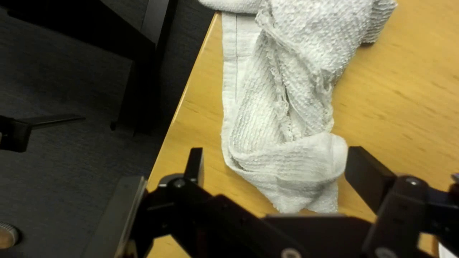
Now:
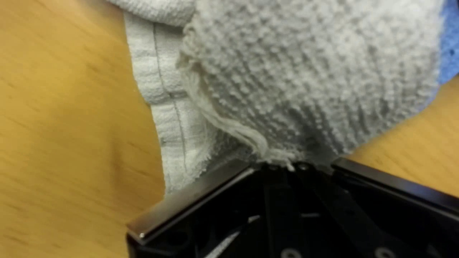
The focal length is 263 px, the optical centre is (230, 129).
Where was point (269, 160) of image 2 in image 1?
moved
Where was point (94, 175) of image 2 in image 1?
[371, 57]
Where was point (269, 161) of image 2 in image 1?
moved
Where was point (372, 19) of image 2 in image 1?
out of view
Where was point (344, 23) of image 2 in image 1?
out of view
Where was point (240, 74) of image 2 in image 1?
out of view
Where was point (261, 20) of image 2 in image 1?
out of view
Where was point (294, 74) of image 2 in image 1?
out of view
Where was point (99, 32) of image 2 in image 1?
out of view
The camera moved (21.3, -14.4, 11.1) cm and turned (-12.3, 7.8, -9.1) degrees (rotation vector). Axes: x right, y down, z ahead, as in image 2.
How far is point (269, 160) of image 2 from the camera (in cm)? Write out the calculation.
In image 1: it moved, so can't triangulate
Estimated depth ~ 13.2 cm
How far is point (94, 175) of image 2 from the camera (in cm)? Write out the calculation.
In image 1: (371, 57)
Lens distortion: small
Corrected for the turn = (371, 57) rotated by (12.3, -7.8, 9.1) degrees = (350, 20)
Disparity in x = 350 - 94 = 256 px
Pixels from centre = 350 - 230 = 120 px
Depth = (focal length * move right - pixels from centre * move ahead) / disparity = (263 * 21.3 - 120 * 11.1) / 256 = (5601.9 - 1332) / 256 = 4269.9 / 256 = 16.7 cm
